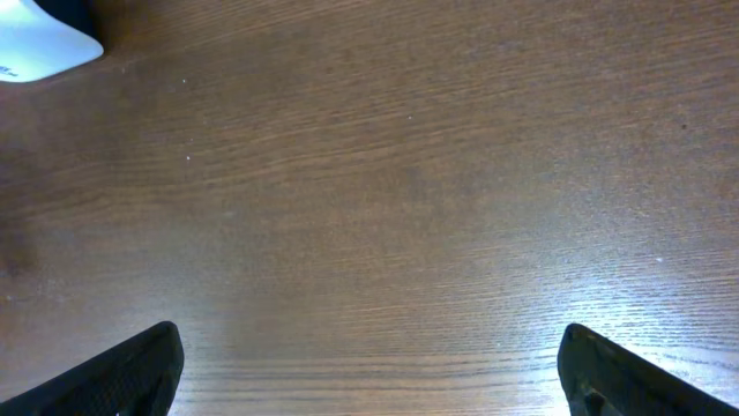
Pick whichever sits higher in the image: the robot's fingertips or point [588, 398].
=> In the image, the robot's fingertips appear higher than point [588, 398].
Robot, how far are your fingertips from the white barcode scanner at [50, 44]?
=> About 0.29 m from the white barcode scanner at [50, 44].
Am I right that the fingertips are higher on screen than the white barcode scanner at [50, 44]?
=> No.
